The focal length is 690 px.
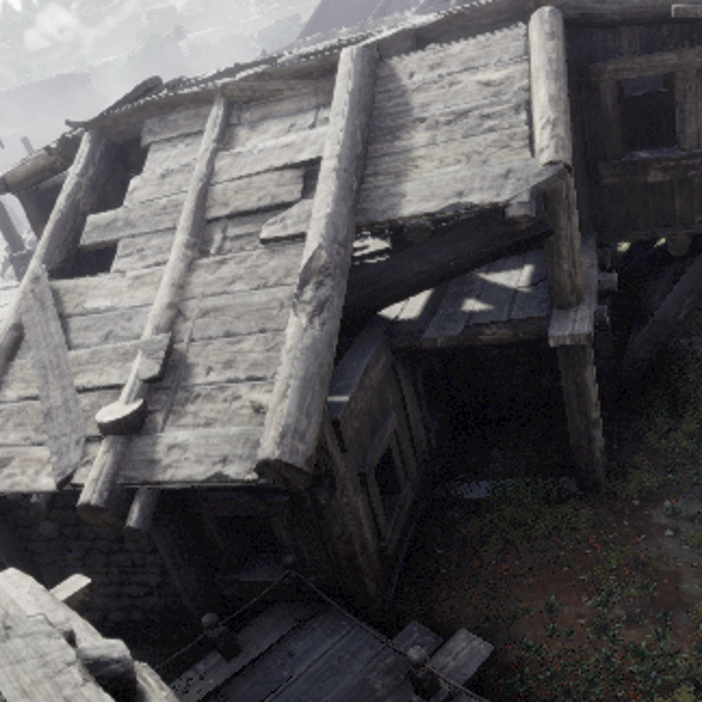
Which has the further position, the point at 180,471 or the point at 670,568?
the point at 670,568

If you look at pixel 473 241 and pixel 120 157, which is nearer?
pixel 473 241

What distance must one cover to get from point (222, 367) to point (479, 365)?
16.6ft

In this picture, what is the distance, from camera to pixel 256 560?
28.2ft

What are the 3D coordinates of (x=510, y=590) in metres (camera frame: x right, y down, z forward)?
(1.95, 2.93, 8.03)

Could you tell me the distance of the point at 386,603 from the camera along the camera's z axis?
26.9 feet

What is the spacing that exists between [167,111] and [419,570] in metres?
7.66

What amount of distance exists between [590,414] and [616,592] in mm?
2305

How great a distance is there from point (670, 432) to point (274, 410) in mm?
6410

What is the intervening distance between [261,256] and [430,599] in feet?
15.3

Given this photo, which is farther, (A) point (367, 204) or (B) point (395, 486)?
(B) point (395, 486)

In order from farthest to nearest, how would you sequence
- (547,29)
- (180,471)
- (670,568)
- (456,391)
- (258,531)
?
(456,391) → (258,531) → (547,29) → (670,568) → (180,471)

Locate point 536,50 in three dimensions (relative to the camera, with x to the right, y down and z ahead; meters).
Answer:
(2.20, -3.45, 8.56)

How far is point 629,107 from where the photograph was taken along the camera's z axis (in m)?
13.2

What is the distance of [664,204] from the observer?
9612 millimetres

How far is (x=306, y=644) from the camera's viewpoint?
7.75 m

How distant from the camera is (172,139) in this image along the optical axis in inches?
424

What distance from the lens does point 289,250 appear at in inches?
331

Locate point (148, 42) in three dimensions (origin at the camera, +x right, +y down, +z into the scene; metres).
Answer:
(-22.89, -34.63, 87.16)

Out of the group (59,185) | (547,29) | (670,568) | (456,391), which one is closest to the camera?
(670,568)

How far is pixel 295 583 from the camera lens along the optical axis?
804cm

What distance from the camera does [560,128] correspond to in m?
7.77

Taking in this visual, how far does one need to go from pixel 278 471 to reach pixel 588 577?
4101 millimetres
